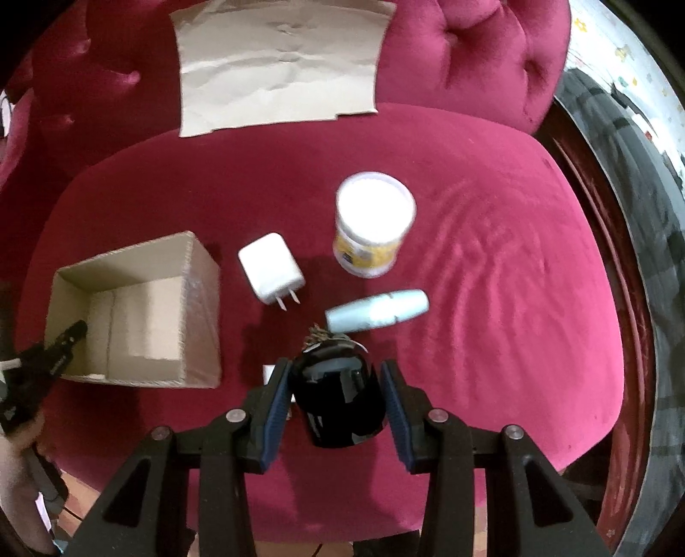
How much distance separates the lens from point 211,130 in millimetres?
302

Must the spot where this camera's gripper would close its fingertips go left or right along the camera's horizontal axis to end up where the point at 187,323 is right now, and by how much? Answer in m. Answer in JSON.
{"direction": "left", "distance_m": 0.103}

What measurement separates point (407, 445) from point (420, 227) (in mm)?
235

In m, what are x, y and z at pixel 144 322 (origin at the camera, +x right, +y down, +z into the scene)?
(-0.197, 0.025, 0.216)

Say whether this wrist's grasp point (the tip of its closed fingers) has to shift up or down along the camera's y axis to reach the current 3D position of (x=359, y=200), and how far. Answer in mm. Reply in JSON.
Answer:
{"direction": "up", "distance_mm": 106}

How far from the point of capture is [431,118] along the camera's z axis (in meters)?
0.326

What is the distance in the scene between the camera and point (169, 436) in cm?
6.1

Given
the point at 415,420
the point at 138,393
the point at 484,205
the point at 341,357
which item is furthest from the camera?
the point at 484,205

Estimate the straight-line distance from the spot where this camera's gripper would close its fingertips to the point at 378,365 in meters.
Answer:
0.099

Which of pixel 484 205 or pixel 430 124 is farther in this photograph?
pixel 430 124

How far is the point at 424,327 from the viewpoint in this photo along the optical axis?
23.1cm

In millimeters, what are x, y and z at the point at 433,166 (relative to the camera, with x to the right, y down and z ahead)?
(120, -166, 286)

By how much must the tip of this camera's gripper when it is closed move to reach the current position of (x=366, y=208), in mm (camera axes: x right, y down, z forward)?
(20, -100, 49)

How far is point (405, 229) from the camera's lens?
6.84 inches

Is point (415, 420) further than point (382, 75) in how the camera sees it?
No

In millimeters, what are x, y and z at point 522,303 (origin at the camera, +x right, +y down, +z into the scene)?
(209, 7, 243)

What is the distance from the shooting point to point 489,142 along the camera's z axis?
0.317 m

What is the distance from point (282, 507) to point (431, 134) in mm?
481

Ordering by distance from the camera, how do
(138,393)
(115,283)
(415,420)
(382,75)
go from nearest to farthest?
(415,420)
(138,393)
(115,283)
(382,75)

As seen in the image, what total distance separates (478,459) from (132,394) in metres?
0.290

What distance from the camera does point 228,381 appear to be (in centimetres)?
21.0

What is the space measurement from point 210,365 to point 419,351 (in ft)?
0.586

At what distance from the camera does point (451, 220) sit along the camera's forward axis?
26.4cm

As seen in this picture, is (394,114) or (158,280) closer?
(158,280)

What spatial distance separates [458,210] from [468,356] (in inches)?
6.45

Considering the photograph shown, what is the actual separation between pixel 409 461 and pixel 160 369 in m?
0.237

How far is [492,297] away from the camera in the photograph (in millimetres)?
242
